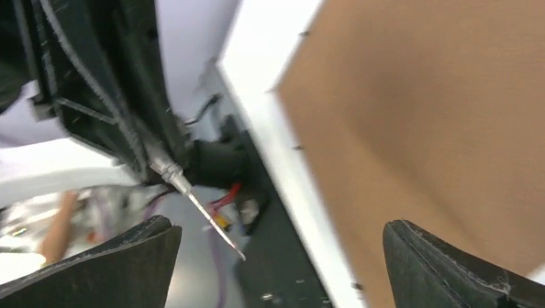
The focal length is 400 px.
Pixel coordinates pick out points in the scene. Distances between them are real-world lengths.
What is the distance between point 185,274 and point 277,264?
0.297 meters

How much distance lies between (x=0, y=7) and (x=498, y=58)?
12.96 inches

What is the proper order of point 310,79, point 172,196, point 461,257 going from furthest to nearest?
point 172,196 → point 310,79 → point 461,257

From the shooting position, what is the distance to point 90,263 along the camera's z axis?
92 millimetres

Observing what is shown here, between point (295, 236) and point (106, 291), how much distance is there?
0.309 metres

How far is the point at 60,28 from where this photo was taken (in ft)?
0.709

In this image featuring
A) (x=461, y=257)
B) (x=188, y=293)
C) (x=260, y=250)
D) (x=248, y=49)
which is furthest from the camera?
(x=188, y=293)

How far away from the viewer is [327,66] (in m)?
0.362

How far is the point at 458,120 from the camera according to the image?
0.230 meters

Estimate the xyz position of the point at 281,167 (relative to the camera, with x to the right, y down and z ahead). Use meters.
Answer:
(0.010, 0.015, 0.440)

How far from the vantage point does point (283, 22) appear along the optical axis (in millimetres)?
490

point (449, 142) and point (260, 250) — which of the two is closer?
point (449, 142)

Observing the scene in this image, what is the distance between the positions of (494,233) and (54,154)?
0.450 meters

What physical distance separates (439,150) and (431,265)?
0.152 metres

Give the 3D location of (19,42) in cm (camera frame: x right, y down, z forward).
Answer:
(-19.1, -8.4, 31.1)

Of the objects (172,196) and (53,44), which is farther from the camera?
(172,196)

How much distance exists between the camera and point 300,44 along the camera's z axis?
0.415 meters

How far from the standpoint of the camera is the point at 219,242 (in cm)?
54.9

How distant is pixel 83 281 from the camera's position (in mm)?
84

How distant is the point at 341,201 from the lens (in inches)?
12.21

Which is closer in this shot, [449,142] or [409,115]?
[449,142]

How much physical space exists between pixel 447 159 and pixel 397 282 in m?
0.124

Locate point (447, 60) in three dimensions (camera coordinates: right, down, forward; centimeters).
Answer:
(10.9, -5.8, 24.6)
